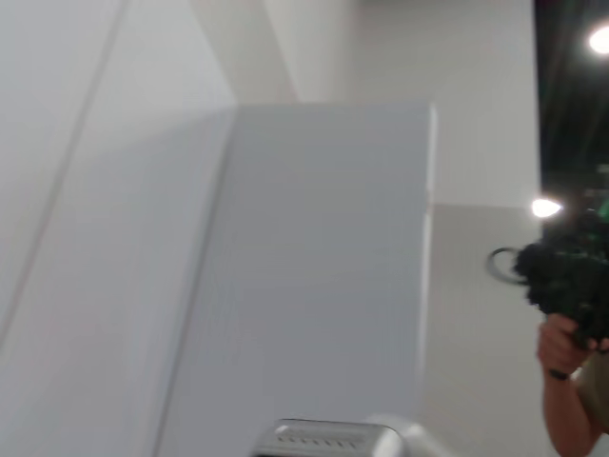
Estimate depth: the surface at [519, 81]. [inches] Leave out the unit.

85.1

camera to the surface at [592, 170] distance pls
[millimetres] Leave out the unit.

3918

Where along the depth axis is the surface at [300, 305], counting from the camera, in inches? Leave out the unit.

35.9

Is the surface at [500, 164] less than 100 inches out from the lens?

yes

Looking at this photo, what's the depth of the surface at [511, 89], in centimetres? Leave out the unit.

215.2

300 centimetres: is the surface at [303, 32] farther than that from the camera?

no

